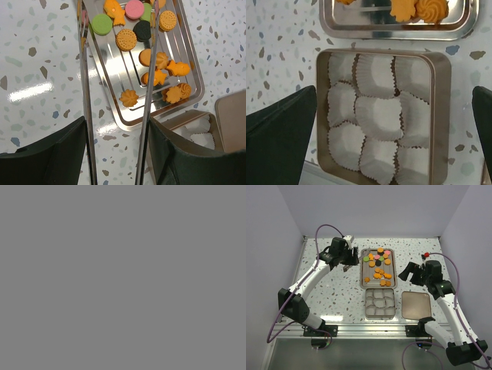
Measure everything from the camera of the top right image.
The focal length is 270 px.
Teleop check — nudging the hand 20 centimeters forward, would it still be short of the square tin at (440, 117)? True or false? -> False
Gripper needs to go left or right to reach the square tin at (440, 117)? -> Right, no doubt.
